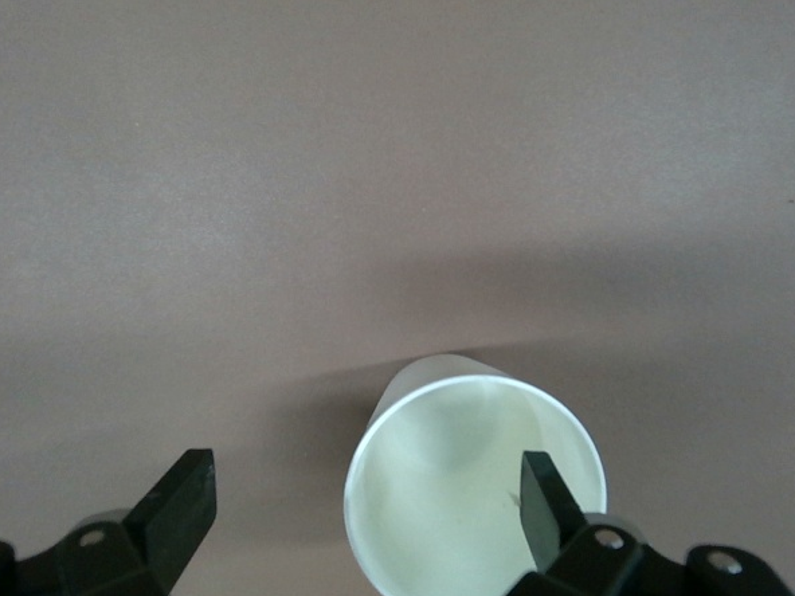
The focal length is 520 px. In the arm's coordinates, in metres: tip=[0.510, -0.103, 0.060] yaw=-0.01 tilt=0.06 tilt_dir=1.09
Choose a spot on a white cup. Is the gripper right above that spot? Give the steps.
White cup: at (433, 525)
Where the gripper would land: (367, 480)
Gap right in the image ~ 0.023 m
Gap up in the image ~ -0.033 m
Image right, in the arm's axes = (cos(yaw), sin(yaw)) = (cos(-0.01), sin(-0.01)) = (1.000, -0.010)
Image up, in the arm's axes = (-sin(yaw), cos(yaw)) = (0.010, 1.000)
Move = gap right * image right + gap up * image up = 0.023 * (1.000, -0.010) + (-0.033) * (0.010, 1.000) = (0.023, -0.033) m
New position = tip + move = (0.510, -0.103) + (0.023, -0.033) = (0.533, -0.136) m
Length of the move = sqrt(0.023**2 + (-0.033)**2) = 0.040 m
Lined up (within 0.02 m)? 0.040 >= 0.02, so no
